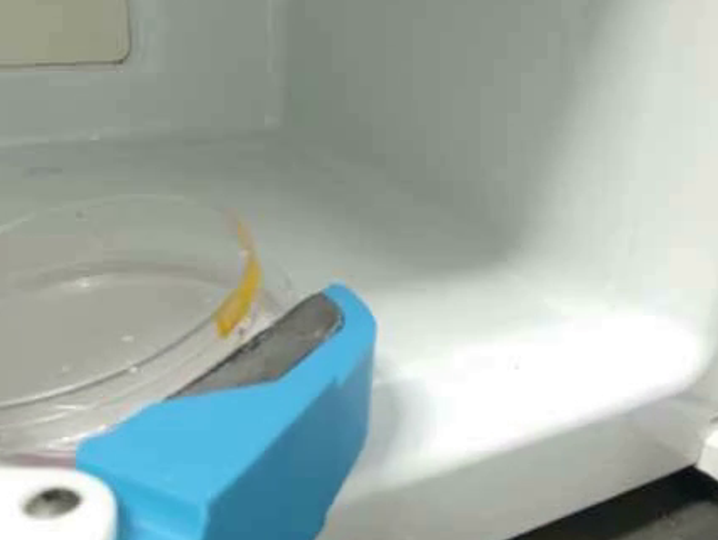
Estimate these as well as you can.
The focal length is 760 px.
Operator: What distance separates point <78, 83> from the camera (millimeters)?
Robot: Roughly 355 millimeters.
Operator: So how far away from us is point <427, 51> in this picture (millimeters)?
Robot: Roughly 297 millimeters.
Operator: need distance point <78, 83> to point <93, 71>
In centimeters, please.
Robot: Roughly 0.9 centimeters.
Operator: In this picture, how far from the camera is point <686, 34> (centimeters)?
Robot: Roughly 19.8 centimeters.
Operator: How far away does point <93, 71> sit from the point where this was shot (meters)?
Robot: Roughly 0.355 meters.
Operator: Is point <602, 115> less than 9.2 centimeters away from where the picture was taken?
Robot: No.
